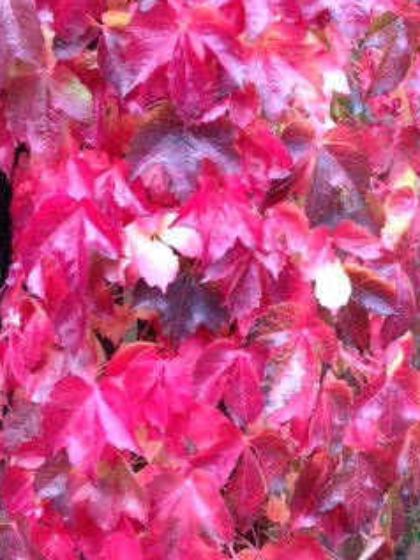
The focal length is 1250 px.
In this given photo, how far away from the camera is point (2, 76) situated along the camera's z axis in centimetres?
142

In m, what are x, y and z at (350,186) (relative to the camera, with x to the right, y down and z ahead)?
(0.16, -0.11, 1.45)

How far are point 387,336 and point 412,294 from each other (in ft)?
0.20

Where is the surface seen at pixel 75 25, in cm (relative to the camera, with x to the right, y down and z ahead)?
(-15, -28, 142)

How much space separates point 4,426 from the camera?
151 centimetres

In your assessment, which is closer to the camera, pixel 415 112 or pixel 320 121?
pixel 320 121

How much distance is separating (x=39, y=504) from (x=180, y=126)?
46cm

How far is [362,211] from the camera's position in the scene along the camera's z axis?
1461mm

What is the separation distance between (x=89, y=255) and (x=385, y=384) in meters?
0.39

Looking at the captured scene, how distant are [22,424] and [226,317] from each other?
0.28 meters

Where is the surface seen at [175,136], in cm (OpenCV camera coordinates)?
(-4, -16, 140)

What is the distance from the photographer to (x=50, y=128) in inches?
57.0

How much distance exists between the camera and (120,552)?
1369 mm

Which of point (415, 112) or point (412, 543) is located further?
point (412, 543)

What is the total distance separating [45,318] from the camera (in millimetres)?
1467

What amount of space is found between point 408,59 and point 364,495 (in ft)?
1.75

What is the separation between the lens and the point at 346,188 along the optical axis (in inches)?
57.0

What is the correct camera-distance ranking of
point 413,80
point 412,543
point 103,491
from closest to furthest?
point 103,491, point 413,80, point 412,543

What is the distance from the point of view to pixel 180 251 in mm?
1397

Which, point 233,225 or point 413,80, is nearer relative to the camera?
point 233,225

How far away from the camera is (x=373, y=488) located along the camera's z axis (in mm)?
1468

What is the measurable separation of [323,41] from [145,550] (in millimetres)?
627

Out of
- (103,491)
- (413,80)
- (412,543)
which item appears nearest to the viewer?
(103,491)
